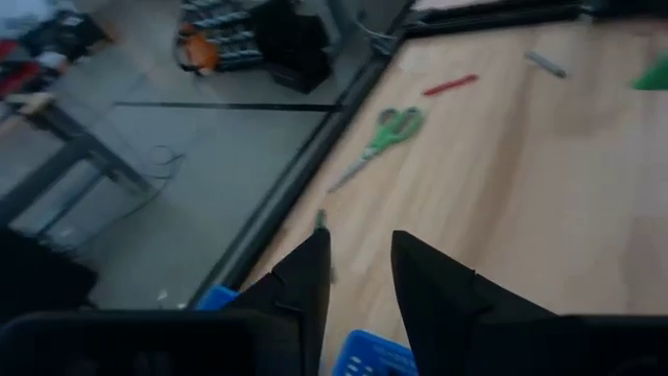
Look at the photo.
The camera sees point column 498, row 151 at a depth of 0.43m.
Measured in 3D, the distance from point column 294, row 127 to point column 138, row 138 is 1.80m.
Looking through the camera, point column 378, row 173 is about 0.49m away.
From the camera's viewpoint, the farther of point column 138, row 138 and point column 318, row 160 is point column 138, row 138.
From the lens, point column 344, row 45 is about 2.77m away.
Taking depth into account, point column 498, row 151 and point column 344, row 45 are 2.61m apart.
Point column 148, row 74 sits deeper in the scene than point column 294, row 127, by 1.94m.
Point column 318, row 160 lies at a distance from point column 378, row 173 of about 0.11m.
